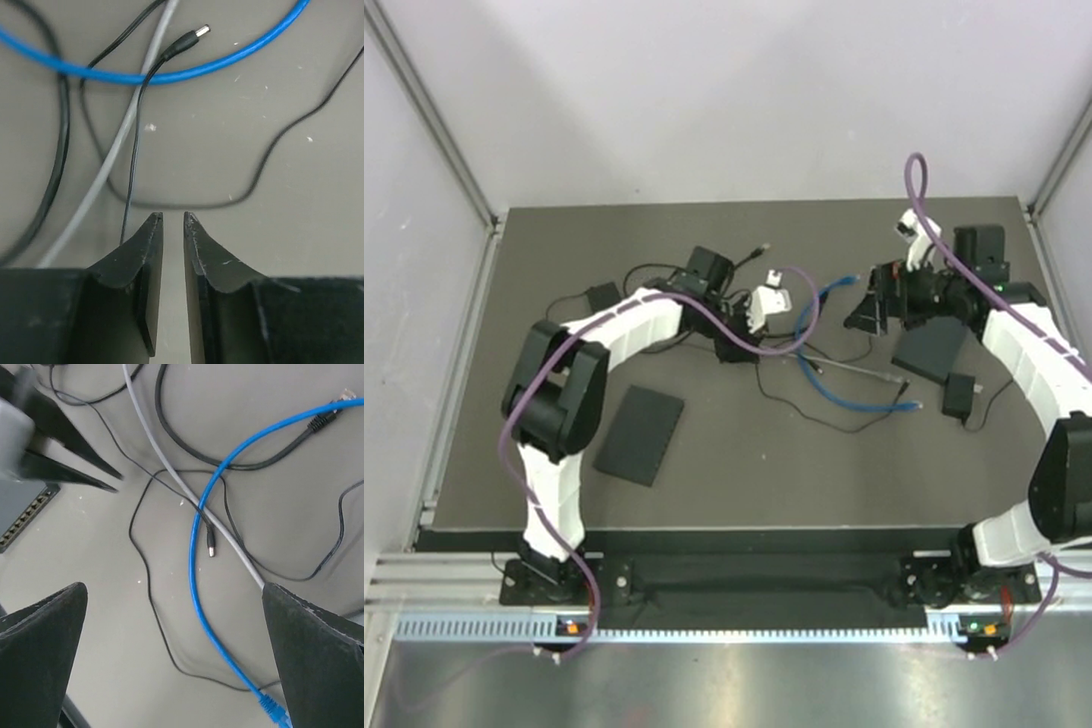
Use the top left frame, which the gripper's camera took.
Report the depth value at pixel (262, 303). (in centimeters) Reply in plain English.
The depth is 3.2 cm.
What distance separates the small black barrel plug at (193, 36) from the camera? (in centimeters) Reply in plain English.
The small black barrel plug at (193, 36) sits about 18.6 cm away.
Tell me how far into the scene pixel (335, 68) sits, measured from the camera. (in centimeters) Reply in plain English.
Depth: 20.0 cm.
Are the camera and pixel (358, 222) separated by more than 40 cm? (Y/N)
N.
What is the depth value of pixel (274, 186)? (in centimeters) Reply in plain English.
20.1 cm or so.
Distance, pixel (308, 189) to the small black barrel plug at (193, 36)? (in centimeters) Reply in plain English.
Best guess: 12.5 cm.
